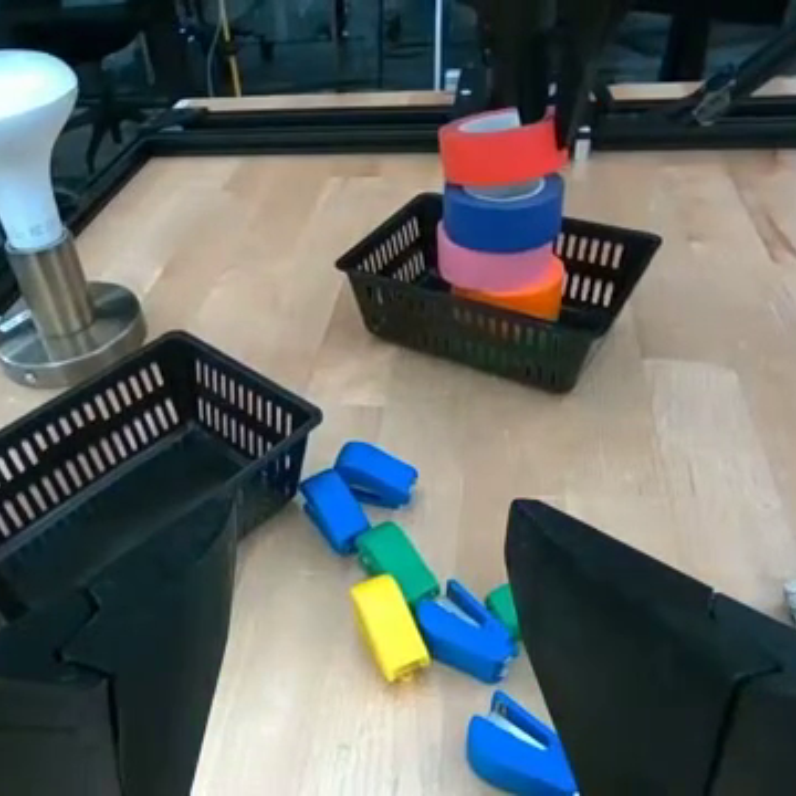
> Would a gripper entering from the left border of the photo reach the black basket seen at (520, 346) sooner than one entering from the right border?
No
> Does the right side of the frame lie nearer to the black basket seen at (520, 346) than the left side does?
Yes
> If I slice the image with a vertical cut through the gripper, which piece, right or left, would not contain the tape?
Left
